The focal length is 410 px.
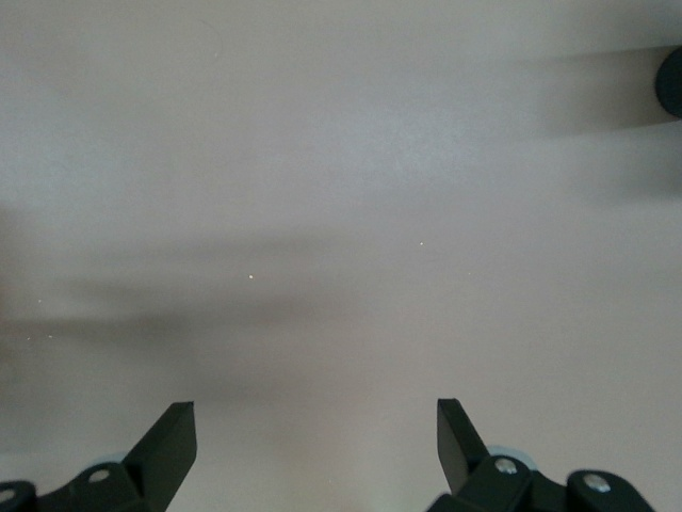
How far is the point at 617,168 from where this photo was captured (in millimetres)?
560

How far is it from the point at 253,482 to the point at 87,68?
0.644 meters

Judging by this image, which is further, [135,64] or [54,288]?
[54,288]

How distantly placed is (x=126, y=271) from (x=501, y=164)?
1.795ft

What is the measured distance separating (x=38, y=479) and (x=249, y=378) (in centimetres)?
38.2

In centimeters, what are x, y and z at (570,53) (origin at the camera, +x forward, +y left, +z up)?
(53.5, -29.8, 26.7)

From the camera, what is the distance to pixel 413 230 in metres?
0.577

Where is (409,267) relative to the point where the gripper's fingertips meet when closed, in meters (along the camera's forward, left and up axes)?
(0.422, -0.104, 0.046)

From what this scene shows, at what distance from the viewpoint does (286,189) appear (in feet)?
1.861

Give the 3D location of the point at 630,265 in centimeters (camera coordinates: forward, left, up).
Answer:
(58.4, -41.0, -1.1)

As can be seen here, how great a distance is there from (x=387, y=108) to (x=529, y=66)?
194mm

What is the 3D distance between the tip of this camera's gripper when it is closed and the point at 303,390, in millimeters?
479

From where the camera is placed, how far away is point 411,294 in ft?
1.946

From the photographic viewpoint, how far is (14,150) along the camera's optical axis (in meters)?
0.557

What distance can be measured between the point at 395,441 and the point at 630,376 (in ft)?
1.201

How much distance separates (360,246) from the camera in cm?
58.1

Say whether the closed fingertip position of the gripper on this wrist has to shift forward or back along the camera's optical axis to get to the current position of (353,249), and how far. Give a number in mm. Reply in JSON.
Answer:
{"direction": "forward", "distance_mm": 418}

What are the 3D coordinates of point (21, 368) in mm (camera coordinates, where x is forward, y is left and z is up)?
(613, 483, -166)

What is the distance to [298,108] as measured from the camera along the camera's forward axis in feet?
1.800

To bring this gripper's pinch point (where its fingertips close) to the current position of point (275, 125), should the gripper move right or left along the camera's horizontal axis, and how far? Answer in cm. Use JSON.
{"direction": "left", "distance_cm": 8.1}

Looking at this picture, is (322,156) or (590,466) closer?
(322,156)

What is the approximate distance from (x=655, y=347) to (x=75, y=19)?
92.5 cm

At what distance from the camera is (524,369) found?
2.008ft

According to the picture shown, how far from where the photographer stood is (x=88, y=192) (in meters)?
0.567

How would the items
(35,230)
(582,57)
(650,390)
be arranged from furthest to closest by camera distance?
1. (650,390)
2. (35,230)
3. (582,57)

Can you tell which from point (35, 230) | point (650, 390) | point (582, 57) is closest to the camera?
point (582, 57)
